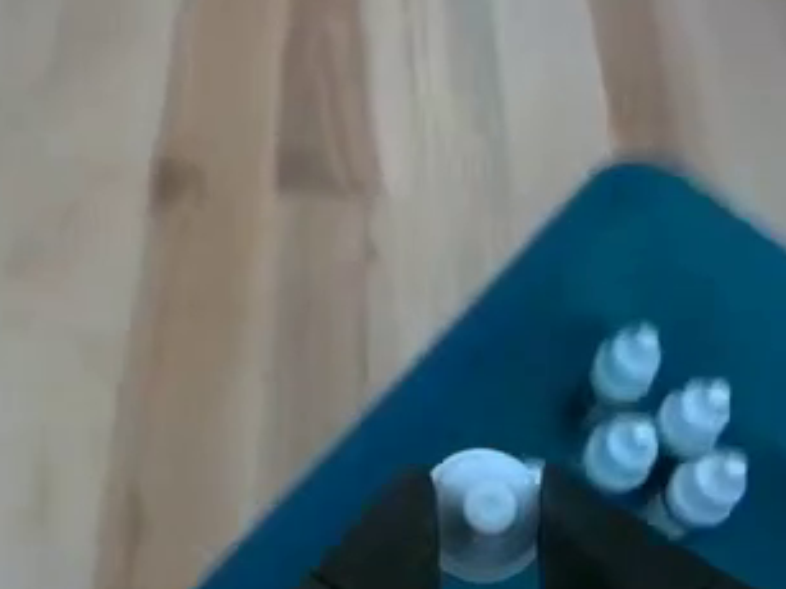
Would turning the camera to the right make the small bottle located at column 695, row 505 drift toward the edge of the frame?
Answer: no
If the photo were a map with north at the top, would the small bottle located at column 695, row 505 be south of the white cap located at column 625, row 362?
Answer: yes
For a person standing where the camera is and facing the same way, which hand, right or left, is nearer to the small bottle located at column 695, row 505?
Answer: right
